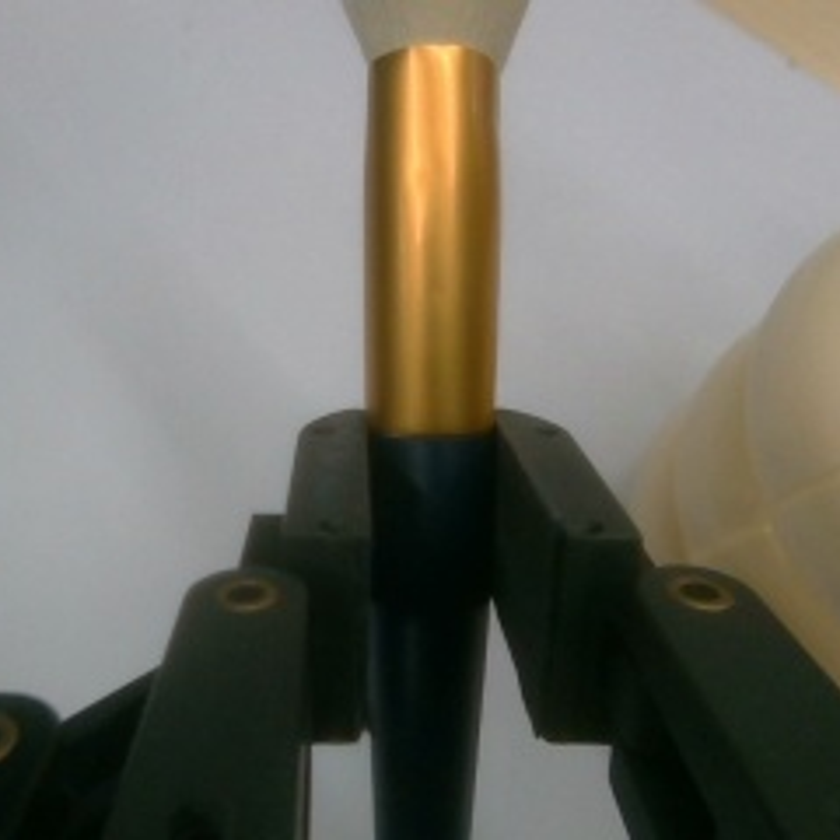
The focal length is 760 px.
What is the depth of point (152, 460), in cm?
20.6
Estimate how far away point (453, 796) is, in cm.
8.3
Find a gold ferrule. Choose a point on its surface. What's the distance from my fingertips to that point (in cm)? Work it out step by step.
Where the fingertips would meet: at (415, 479), depth ≈ 11.2 cm
Gold ferrule: at (432, 89), depth ≈ 7.5 cm
Ahead = object depth - fingertip depth = 7.5 - 11.2 = -3.7 cm
Right of the fingertips ≈ -0.1 cm
Down from the fingertips ≈ -4.1 cm
Straight-line distance = √(ahead² + right² + down²) = √((-3.7)² + (-0.1)² + (-4.1)²) = 5.5 cm
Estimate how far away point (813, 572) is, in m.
0.117
